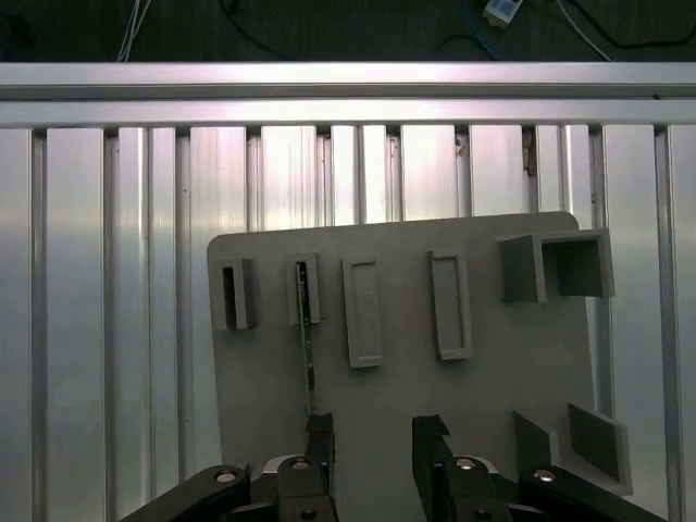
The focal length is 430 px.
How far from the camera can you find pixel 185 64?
241mm

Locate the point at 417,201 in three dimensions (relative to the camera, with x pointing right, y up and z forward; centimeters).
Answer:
(3.9, 3.7, 24.4)

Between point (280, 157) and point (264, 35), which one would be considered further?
point (264, 35)

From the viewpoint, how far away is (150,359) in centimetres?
23.7

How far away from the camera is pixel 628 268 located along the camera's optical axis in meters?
0.248

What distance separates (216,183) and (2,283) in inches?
5.13

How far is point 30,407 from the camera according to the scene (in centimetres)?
23.3

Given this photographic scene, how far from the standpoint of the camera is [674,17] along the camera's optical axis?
113.1 cm

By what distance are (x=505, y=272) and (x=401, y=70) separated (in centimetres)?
12.9

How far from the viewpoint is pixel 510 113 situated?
24.8 centimetres

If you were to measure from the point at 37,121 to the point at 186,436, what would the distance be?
19.5cm

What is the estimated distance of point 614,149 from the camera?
0.250 m

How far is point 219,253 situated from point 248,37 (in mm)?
1040

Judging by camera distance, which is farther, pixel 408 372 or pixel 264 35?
pixel 264 35

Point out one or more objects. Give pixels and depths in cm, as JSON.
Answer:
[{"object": "grey fixture tray", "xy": [477, 414], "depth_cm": 23.4}, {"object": "slotted aluminium table", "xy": [109, 326], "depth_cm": 23.8}]

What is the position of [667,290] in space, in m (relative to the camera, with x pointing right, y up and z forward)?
(0.187, -0.014, 0.249)

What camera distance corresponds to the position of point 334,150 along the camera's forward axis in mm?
244

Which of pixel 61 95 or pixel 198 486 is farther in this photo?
pixel 61 95
